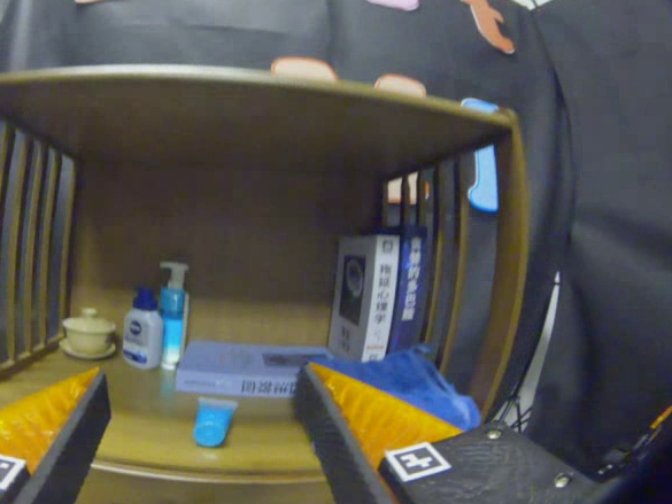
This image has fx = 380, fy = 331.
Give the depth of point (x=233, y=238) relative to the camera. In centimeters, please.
60.7

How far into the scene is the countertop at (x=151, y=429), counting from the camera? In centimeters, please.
31.7

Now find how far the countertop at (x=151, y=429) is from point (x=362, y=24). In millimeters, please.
1008

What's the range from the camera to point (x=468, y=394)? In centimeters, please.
37.2

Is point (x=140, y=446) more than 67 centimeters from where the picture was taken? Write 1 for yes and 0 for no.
0

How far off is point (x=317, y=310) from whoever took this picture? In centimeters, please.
65.4

